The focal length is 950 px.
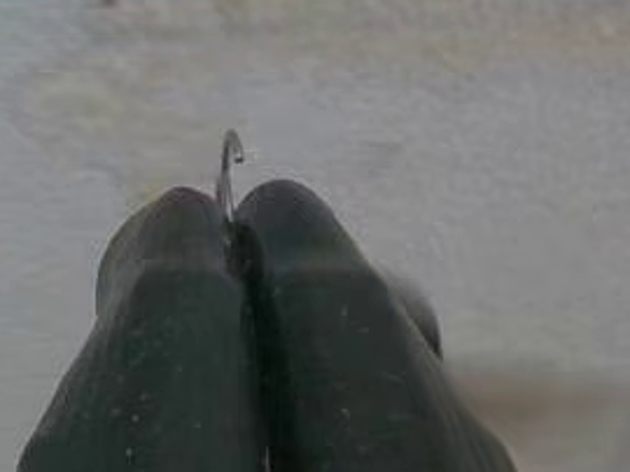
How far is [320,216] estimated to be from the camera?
0.301 feet

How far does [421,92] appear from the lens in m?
0.221

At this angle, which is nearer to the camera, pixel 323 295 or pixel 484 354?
pixel 323 295

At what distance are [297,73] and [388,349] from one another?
0.154 metres

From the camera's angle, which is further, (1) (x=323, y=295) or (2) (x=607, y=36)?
(2) (x=607, y=36)

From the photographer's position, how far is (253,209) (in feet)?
0.302

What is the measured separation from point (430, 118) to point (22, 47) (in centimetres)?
9.6

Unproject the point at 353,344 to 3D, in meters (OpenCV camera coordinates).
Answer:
(0.003, 0.008, 0.070)

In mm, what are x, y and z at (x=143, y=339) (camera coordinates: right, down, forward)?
(-12, 7, 68)

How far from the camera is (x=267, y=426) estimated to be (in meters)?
0.068

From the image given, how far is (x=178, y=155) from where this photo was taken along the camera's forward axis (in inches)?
8.94

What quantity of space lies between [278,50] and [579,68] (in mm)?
66

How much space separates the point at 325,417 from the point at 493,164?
0.173 metres

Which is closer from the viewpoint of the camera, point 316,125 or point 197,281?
point 197,281

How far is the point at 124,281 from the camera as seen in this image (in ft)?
0.247

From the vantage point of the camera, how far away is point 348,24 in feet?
0.694

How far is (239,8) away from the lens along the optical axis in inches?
8.18
